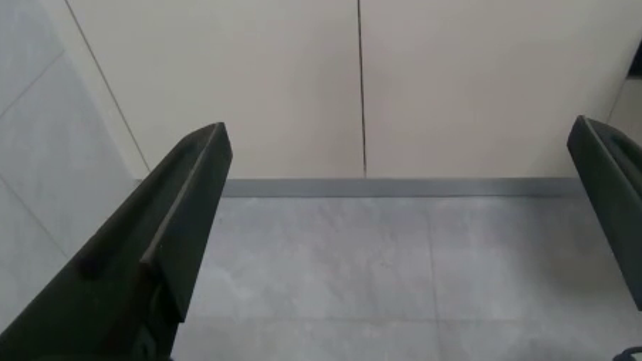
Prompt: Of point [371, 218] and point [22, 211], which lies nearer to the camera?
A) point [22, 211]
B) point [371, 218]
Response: A)

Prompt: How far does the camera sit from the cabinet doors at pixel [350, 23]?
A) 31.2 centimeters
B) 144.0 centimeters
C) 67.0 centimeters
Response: C)

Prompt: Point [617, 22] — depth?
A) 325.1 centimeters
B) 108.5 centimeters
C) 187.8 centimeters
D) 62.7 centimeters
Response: D)

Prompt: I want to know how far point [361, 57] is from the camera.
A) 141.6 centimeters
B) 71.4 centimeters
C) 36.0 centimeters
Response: B)

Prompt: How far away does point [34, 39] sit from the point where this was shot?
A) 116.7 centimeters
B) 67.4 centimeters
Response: B)

